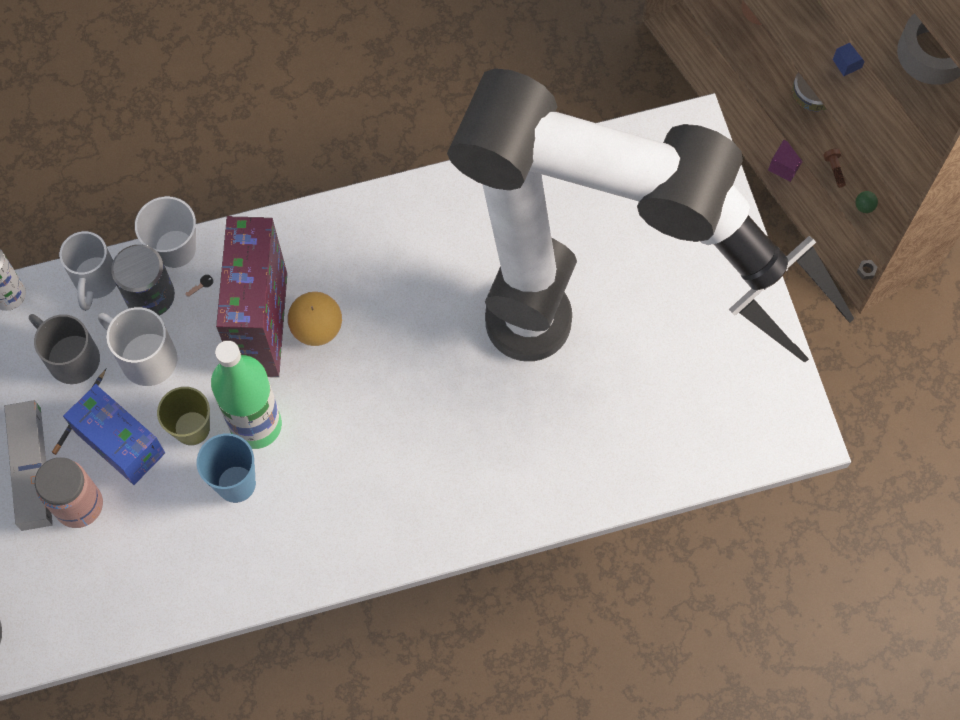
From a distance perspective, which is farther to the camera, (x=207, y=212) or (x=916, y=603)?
(x=207, y=212)

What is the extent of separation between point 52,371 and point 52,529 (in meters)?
0.227

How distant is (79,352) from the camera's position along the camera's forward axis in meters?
2.543

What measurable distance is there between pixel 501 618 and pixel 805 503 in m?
0.593

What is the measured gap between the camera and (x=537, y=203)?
7.076 ft

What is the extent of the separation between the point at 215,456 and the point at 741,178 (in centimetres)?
90.0

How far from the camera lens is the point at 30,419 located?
247.2 centimetres

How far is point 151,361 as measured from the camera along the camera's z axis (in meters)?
2.448

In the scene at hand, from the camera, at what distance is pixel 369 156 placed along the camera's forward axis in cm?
339.6

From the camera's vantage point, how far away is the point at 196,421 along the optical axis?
8.221 feet

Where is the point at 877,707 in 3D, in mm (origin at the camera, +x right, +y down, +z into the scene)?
(695, 607, 3027)

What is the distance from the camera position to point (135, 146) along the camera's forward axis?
340.4 cm

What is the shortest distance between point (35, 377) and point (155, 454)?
0.229 m

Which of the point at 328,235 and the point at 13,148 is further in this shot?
the point at 13,148

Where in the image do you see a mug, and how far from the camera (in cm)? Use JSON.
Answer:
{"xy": [140, 345], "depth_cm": 254.6}

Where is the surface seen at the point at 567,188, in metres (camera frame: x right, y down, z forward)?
(0.133, -0.261, 2.638)

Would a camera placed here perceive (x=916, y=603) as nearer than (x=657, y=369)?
No

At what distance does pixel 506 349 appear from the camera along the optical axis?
8.254ft
